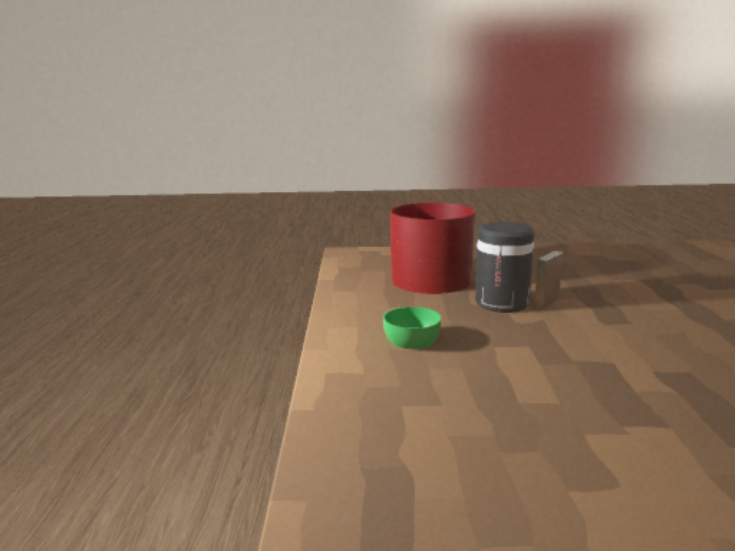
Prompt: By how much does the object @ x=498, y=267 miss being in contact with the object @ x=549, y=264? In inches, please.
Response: 0.3

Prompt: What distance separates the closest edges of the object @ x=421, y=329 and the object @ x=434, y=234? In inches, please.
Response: 5.1

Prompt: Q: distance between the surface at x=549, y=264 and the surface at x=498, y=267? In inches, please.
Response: 2.8

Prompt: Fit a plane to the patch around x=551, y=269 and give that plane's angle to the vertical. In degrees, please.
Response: 0

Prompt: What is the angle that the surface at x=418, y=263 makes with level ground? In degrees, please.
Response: 89

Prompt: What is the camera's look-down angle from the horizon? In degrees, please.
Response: 18

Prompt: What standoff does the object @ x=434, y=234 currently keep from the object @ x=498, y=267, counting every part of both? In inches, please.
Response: 1.5

